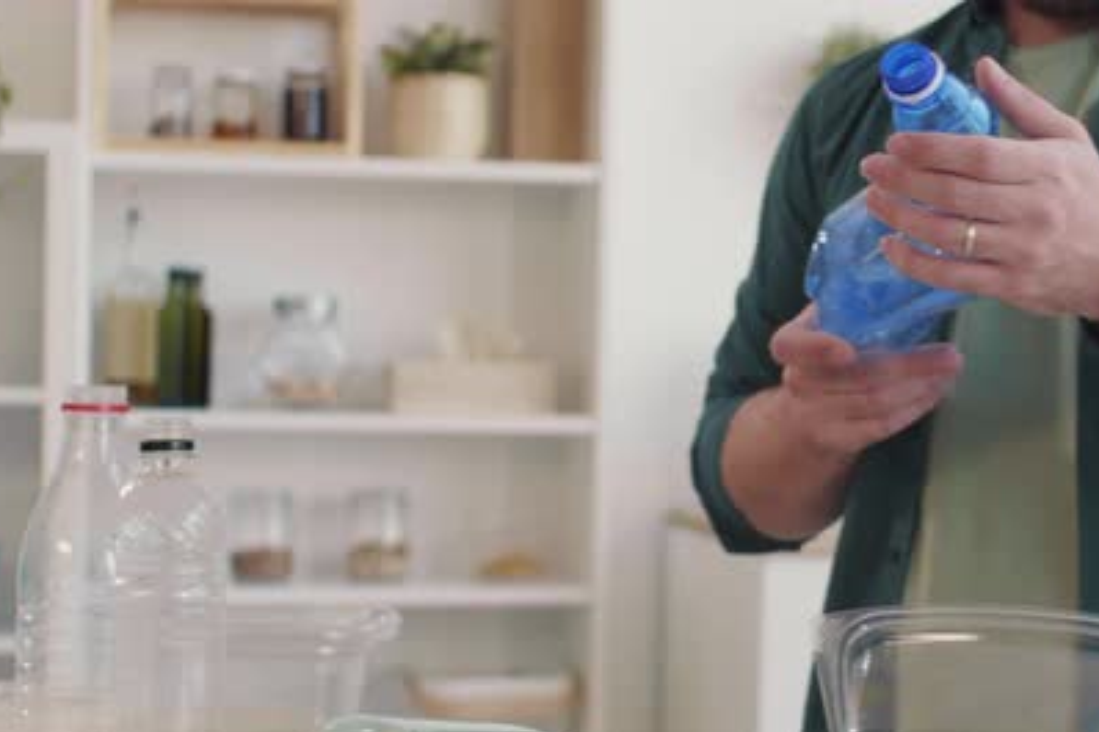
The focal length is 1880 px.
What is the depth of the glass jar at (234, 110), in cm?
325.6
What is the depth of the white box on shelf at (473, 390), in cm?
328.5
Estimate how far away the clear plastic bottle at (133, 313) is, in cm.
322.9
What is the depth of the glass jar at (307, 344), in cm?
329.7
